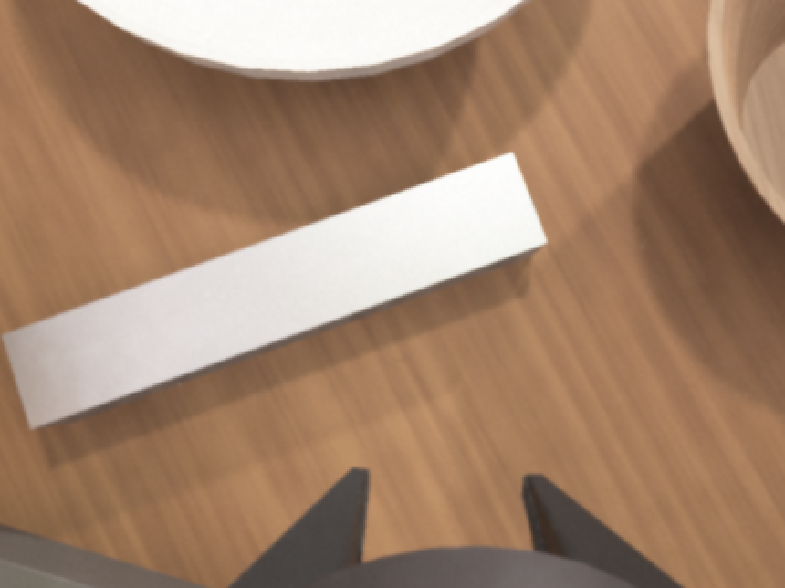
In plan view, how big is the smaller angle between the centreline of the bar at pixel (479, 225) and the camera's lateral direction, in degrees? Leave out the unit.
20
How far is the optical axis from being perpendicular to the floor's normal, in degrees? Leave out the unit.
83
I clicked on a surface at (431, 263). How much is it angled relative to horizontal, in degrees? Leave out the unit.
0
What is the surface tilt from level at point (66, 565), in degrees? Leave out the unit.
90
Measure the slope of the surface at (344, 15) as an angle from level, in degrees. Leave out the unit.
27
